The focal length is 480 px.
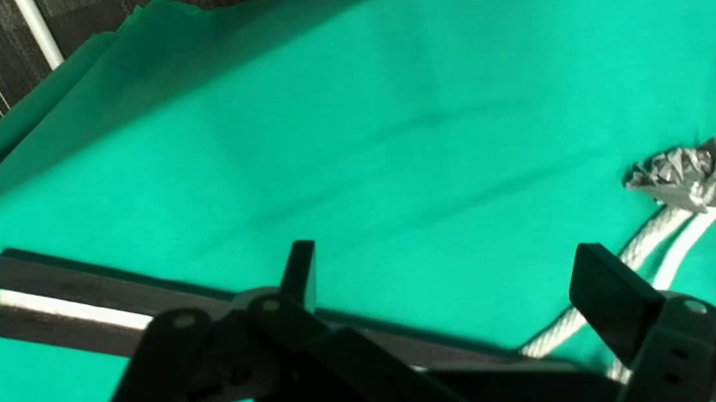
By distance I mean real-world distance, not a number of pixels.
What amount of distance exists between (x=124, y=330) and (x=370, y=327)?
20.0 cm

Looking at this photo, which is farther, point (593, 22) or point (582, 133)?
point (582, 133)

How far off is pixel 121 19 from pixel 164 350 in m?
1.20

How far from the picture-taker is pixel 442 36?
344mm

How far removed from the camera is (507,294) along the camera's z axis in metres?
0.45

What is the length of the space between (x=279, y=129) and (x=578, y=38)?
9.27 inches

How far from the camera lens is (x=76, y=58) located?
80.8 centimetres

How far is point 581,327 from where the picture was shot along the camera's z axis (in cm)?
47.8

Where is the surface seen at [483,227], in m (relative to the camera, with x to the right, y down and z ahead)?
(0.108, 0.023, 0.415)

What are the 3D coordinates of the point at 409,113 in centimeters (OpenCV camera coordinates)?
(3.9, -6.6, 36.1)

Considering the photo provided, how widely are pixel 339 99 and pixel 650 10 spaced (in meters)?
0.25

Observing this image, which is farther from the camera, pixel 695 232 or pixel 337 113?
pixel 695 232

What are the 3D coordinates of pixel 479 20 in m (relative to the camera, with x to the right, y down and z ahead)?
(0.087, -0.130, 0.344)

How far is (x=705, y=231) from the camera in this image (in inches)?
18.21

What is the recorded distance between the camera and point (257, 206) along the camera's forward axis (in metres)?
0.36

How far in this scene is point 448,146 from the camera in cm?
37.8

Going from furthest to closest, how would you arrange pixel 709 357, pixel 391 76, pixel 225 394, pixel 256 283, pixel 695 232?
pixel 695 232, pixel 256 283, pixel 391 76, pixel 225 394, pixel 709 357

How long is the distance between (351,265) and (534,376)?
31.1 centimetres

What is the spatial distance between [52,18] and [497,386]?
1288 millimetres

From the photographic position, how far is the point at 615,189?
1.393ft

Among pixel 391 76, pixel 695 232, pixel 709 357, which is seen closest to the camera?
pixel 709 357

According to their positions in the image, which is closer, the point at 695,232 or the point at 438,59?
the point at 438,59

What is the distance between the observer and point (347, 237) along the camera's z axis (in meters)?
0.39
